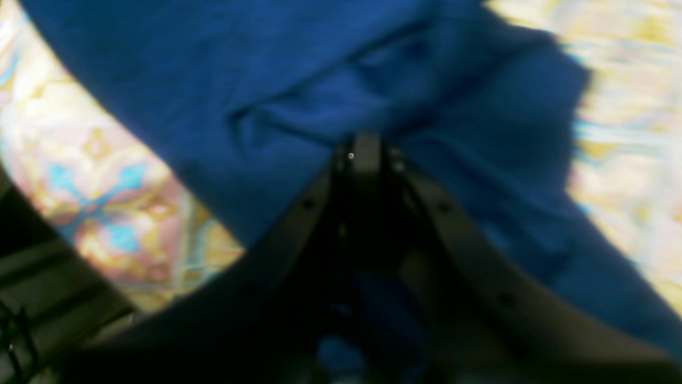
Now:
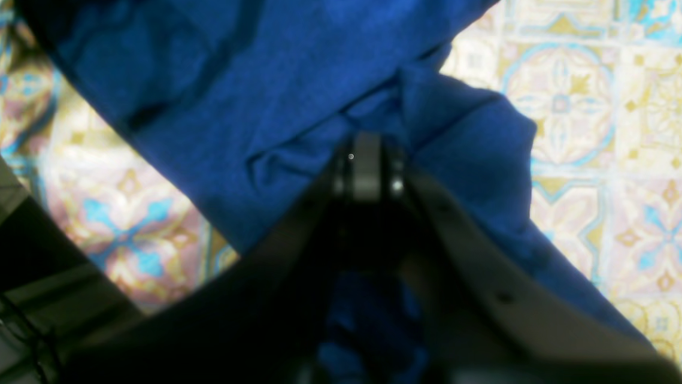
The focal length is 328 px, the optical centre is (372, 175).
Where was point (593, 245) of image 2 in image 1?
[639, 221]
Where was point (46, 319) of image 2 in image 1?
[17, 297]
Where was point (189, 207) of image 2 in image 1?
[167, 174]
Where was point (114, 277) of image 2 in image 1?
[84, 252]
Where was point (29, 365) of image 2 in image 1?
[1, 348]
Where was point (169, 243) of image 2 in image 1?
[146, 215]
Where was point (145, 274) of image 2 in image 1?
[119, 250]
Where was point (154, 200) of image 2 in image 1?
[126, 165]
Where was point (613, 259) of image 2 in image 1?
[660, 236]
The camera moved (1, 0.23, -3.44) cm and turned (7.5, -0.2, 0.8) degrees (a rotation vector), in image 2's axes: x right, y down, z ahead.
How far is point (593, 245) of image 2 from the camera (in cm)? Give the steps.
Same point in image 1: (639, 221)
Lens distortion: small
With the camera's turn undone = (639, 221) rotated by (-7.5, 0.2, -0.8) degrees = (649, 262)
Shift in x = 649 - 593 = 56 px
Pixels from centre = 649 - 372 = 277 px
Depth = (focal length * move right - pixels from centre * move ahead) / shift = (328 * 1 - 277 * (-3.44)) / 56 = (328 - (-952.88)) / 56 = 1280.88 / 56 = 22.9 cm
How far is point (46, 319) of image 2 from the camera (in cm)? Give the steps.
Same point in image 1: (17, 297)
Lens distortion: too large to triangulate
Depth by eye ~ 20.0 cm
